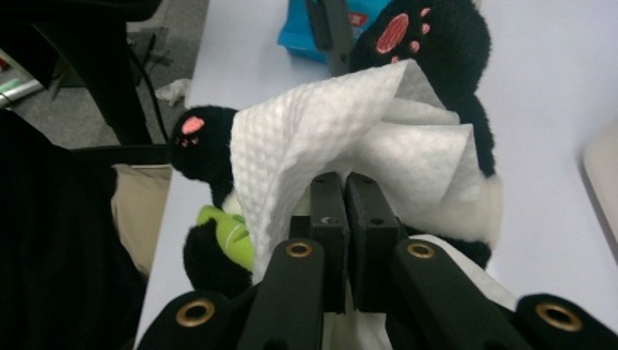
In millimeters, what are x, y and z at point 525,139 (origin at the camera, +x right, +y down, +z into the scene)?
(186, -31, 270)

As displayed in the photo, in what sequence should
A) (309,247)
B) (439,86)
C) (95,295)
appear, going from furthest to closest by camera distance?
(95,295)
(439,86)
(309,247)

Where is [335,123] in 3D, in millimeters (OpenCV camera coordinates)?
(8, -16, 95)

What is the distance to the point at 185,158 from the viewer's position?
0.159 m

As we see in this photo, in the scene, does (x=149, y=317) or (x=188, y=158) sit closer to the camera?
(x=188, y=158)

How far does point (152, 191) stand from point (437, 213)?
31.8 cm

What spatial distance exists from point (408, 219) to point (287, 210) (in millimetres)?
52

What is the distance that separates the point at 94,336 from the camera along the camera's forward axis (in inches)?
11.24

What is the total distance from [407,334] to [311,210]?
0.036 meters

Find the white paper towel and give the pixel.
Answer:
[321, 137]

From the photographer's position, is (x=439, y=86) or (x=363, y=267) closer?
(x=363, y=267)

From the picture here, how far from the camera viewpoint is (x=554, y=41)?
32.8 centimetres

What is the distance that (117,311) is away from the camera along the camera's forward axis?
30.1 cm

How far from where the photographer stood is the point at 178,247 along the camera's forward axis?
22.6 centimetres

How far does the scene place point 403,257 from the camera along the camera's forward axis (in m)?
0.067

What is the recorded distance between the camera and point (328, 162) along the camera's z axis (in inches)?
4.14

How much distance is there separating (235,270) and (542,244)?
8.67 inches

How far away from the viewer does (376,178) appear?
117 millimetres
